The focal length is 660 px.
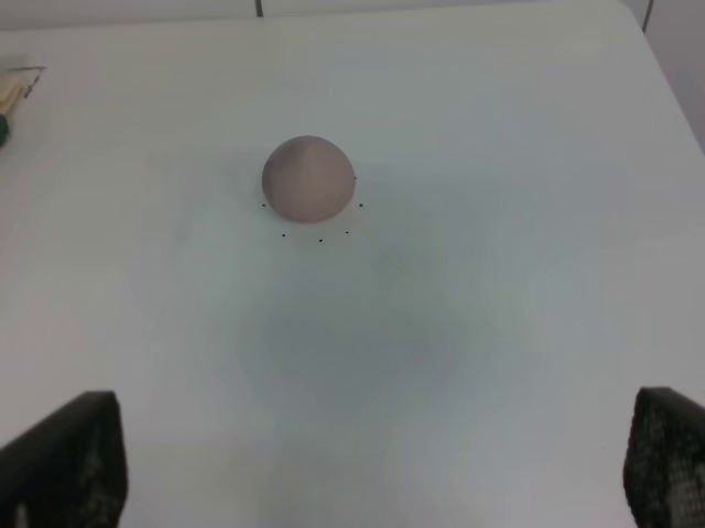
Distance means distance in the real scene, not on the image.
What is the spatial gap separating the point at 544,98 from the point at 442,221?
0.563 feet

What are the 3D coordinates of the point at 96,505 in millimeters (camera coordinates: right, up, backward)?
(-41, -38, -108)

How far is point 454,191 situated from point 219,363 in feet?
0.730

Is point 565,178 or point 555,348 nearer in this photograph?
point 555,348

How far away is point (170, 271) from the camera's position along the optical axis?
1.599ft

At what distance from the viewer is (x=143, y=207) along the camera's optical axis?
0.533m

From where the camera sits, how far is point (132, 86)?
64.3 centimetres

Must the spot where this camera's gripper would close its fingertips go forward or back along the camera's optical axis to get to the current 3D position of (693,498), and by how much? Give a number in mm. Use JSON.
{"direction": "back", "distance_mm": 20}

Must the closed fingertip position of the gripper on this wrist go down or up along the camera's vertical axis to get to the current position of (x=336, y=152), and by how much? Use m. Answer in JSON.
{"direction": "up", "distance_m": 0.116}

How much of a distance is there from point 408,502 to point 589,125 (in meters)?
0.351

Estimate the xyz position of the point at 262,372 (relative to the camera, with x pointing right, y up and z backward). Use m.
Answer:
(-0.056, -0.067, -0.426)

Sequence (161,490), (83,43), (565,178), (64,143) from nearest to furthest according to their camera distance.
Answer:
(161,490) → (565,178) → (64,143) → (83,43)

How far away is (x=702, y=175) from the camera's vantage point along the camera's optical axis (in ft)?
1.662

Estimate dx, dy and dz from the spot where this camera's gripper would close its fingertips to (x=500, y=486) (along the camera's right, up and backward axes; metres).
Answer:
(0.078, -0.089, -0.247)

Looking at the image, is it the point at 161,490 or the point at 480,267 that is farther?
the point at 480,267

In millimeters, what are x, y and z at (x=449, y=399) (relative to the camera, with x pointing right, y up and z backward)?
(61, -80, -403)

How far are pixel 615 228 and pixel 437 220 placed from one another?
0.126 meters

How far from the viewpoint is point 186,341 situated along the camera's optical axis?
1.463 feet

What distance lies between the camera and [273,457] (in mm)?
388

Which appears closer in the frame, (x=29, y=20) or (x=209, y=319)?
(x=209, y=319)

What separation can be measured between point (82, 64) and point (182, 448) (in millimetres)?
451

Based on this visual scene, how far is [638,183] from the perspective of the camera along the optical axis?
1.662 feet

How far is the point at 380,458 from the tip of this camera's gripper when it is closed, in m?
0.275

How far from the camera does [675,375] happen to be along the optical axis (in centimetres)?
40.2

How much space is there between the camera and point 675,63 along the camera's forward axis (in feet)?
2.326

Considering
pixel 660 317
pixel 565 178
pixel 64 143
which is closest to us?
pixel 660 317

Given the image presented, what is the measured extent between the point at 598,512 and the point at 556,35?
458mm
